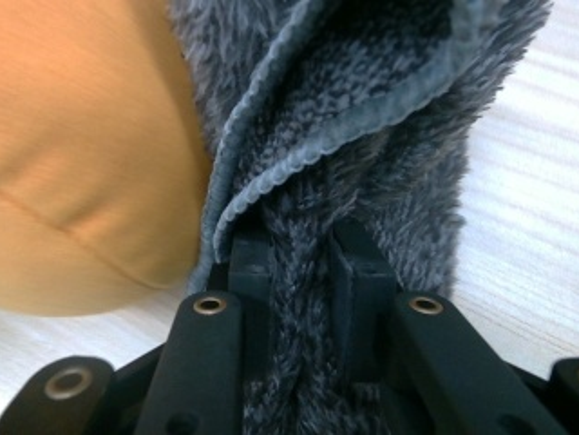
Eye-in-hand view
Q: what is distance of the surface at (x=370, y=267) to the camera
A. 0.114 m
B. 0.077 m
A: B
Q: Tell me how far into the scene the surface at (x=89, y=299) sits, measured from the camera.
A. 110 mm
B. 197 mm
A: A
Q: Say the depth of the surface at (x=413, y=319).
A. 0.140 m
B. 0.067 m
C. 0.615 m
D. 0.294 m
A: B
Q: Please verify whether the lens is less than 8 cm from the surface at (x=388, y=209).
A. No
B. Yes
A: A
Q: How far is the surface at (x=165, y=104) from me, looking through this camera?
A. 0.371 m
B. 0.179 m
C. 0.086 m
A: C
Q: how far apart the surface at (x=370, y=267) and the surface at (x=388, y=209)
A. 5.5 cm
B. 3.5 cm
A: B
